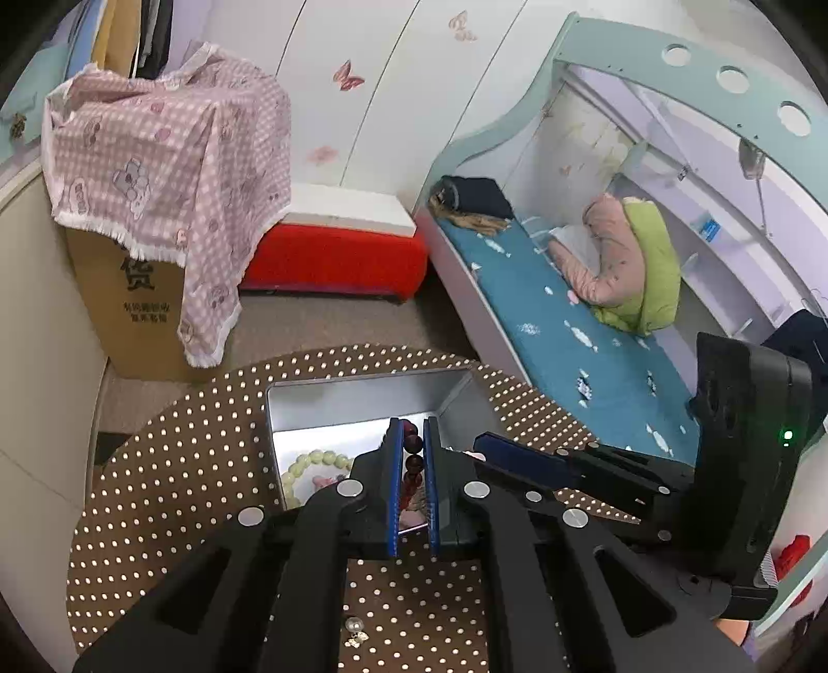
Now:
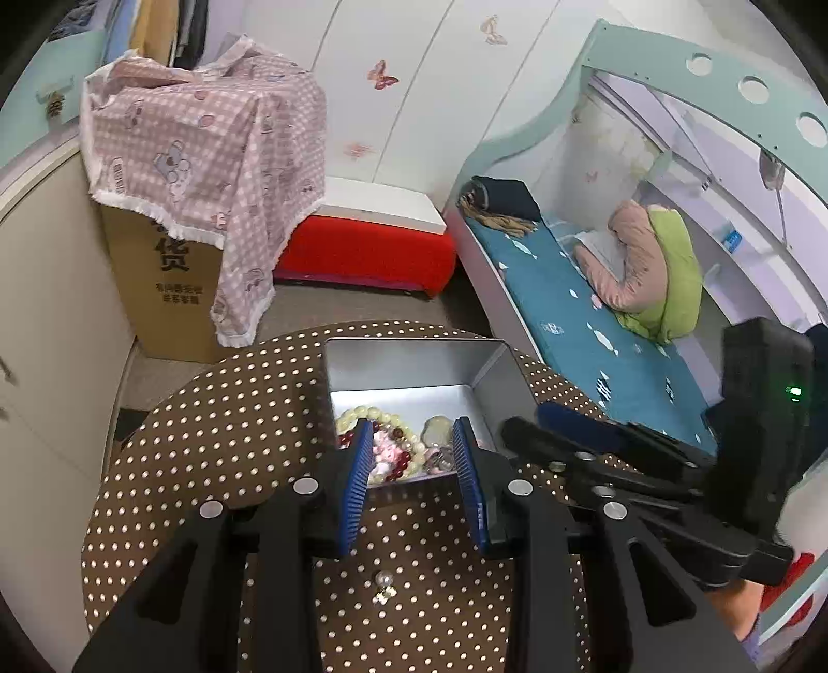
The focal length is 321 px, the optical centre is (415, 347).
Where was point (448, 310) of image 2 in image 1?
[422, 313]
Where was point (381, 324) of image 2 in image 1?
[338, 350]
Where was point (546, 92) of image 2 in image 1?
[517, 88]
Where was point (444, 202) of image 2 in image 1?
[414, 204]
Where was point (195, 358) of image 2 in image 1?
[167, 377]
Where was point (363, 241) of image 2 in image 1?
[332, 248]
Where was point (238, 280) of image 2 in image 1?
[202, 299]
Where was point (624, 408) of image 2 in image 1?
[606, 405]
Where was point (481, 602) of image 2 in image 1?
[458, 639]
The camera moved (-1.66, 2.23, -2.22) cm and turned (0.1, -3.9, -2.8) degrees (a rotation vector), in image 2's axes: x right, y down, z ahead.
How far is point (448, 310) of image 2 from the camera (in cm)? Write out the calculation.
Match in image 1: (422, 313)
Lens distortion: small
Corrected for the turn = (422, 313) rotated by (-0.1, 3.9, 2.8) degrees = (446, 314)
Parallax in y = 314 − 310 = 4 px, too small to triangulate
Depth ≈ 153.1 cm
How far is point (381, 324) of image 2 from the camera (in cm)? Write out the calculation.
Match in image 1: (338, 350)
Lens distortion: small
Corrected for the turn = (338, 350) rotated by (-0.1, 3.9, 2.8) degrees = (361, 347)
Parallax in y = 347 − 324 = 23 px
Pixels from centre = 347 − 347 = 0 px
Depth = (focal length × move down − pixels from centre × move ahead) / parallax = (321 × 2.23 − 0 × (-2.22)) / 23 = (715.83 − 0) / 23 = 715.83 / 23 = 31.1 cm
